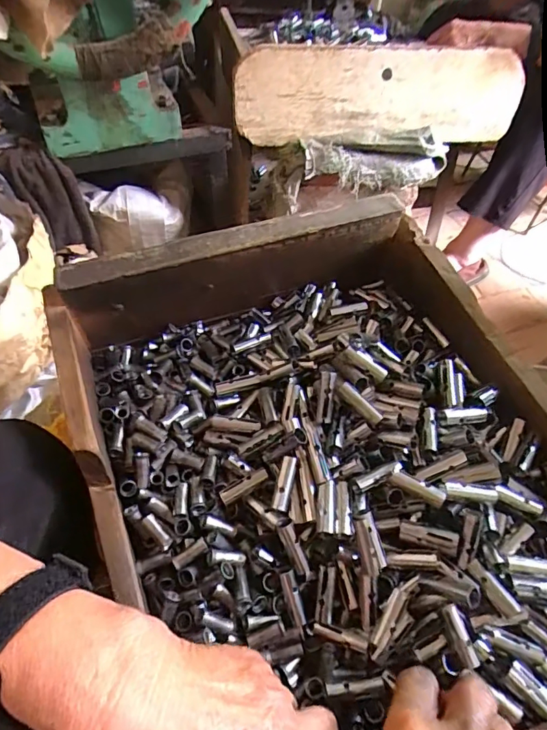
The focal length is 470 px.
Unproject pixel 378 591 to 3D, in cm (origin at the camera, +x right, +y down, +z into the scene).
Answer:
(6.9, 15.0, 31.2)

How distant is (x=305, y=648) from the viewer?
30.9cm

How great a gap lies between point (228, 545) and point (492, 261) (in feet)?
4.100

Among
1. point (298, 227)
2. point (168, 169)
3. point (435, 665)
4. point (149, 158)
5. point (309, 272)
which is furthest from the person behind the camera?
point (168, 169)

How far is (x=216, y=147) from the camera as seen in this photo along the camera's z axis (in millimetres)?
888

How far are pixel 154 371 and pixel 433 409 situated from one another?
0.738ft

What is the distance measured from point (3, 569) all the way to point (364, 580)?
213mm

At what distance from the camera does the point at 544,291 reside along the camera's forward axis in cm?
127.6

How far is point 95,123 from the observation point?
769 mm

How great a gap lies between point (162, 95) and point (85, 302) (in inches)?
24.19

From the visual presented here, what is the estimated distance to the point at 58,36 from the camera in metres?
0.621

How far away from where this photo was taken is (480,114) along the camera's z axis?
36.41 inches

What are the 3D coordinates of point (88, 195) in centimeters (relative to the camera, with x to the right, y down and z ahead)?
(-36.5, -33.4, 92.6)

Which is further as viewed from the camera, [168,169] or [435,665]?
[168,169]

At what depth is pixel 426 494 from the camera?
31.6cm

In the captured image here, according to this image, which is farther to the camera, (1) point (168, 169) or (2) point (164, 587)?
(1) point (168, 169)

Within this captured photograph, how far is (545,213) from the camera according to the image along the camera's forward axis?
141.6 cm

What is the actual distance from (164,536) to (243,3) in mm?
1769

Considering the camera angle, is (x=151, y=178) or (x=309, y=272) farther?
(x=151, y=178)

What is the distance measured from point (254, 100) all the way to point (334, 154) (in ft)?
0.571

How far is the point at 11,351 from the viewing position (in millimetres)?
538

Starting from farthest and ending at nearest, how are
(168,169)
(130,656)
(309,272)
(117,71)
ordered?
(168,169)
(117,71)
(309,272)
(130,656)

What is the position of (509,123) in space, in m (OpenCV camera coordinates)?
(0.479, -0.490, 0.954)
